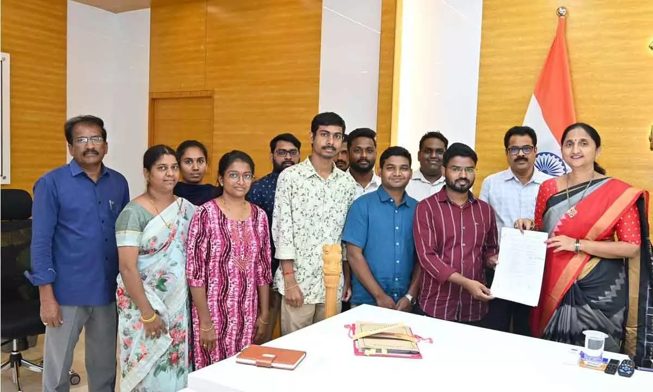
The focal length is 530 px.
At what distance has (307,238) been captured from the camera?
8.45 feet

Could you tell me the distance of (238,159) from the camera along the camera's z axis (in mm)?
2438

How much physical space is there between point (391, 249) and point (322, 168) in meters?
0.52

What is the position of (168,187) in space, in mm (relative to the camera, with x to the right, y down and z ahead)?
(-706, -38, 2373)

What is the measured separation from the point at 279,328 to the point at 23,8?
384cm

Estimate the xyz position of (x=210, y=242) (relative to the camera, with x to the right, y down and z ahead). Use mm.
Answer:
(-506, 201, 2328)

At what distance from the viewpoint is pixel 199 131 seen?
561 centimetres

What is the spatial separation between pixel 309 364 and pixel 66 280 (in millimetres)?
1447

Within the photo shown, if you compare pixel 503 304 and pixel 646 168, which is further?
pixel 646 168

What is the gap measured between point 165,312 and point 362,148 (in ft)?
4.80

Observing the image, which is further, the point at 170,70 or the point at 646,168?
the point at 170,70

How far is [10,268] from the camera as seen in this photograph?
3273 millimetres

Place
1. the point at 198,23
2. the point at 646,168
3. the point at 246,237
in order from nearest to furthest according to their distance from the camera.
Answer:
1. the point at 246,237
2. the point at 646,168
3. the point at 198,23

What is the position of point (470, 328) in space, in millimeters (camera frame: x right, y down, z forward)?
(556, 510, 2047)

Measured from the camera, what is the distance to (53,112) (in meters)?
5.33

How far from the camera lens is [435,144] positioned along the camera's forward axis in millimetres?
3260

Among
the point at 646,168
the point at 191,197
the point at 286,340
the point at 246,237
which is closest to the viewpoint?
the point at 286,340

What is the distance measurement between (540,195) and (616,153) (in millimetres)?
1378

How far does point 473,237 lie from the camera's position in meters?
2.46

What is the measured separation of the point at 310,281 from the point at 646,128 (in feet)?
7.97

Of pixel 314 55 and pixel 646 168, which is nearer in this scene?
pixel 646 168

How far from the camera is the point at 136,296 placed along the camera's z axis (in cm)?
225

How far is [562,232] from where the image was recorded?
2.31 meters
